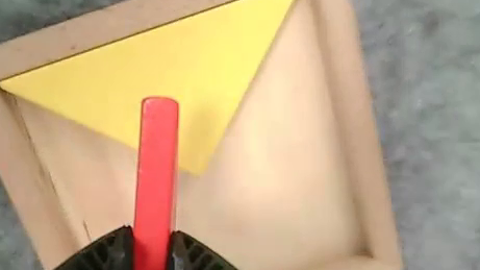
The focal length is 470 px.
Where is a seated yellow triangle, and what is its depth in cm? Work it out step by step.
Position in the image: (185, 66)
Opposite edges: (149, 30), (198, 174)
Size in pixels = sqrt((198 - 149)**2 + (174 - 30)**2) = 152 px
Real size ~ 4.8 cm
Depth = focal length * real size / size in pixels = 470 * 4.8 / 152 = 14.8 cm
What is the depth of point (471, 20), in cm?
16.1
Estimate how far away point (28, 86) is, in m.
0.14
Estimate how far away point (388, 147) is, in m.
0.17
